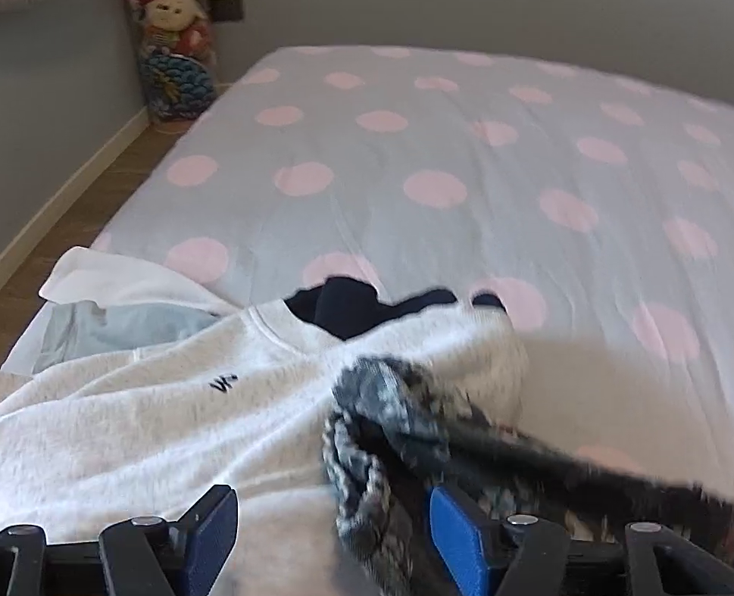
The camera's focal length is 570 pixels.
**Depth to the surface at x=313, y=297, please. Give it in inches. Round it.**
I'd say 16 inches.

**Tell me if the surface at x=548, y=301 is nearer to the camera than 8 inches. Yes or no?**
No

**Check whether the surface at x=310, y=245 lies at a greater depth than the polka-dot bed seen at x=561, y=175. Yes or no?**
No

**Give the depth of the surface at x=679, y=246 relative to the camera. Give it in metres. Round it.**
It's 0.53 metres away.

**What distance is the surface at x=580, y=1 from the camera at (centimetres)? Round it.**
Depth: 143 centimetres.

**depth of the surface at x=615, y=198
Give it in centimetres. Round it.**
About 58 centimetres.

